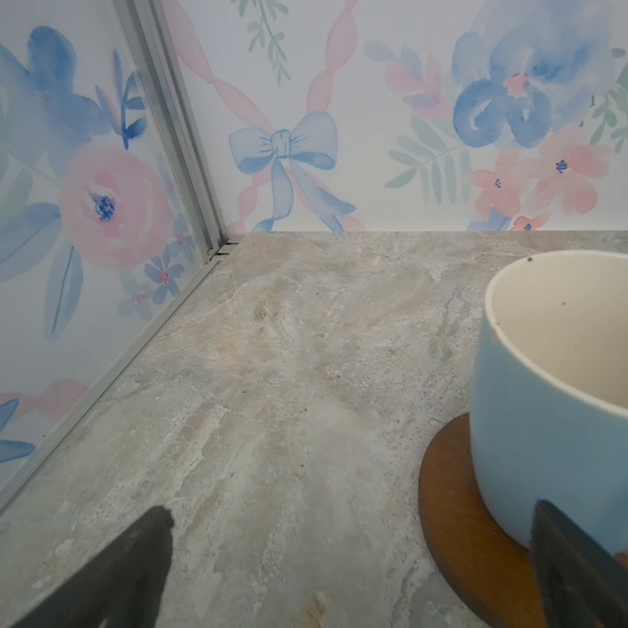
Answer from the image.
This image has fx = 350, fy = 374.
**Question:** How far do the arm's fingertips sit from the brown disc seen at x=486, y=568?
**Answer:** ~3.9 inches

